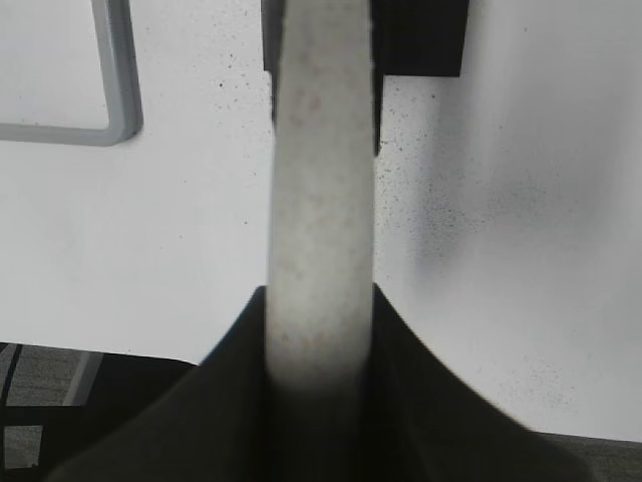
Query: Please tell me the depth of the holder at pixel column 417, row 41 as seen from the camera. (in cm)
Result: 19 cm.
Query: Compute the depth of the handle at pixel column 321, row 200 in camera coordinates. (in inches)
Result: 3 in.
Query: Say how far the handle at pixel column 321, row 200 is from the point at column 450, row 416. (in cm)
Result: 4 cm.
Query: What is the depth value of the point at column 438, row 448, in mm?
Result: 60 mm.
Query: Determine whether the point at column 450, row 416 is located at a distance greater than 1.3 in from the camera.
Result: Yes.
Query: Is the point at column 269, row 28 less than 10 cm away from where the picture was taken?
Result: No.
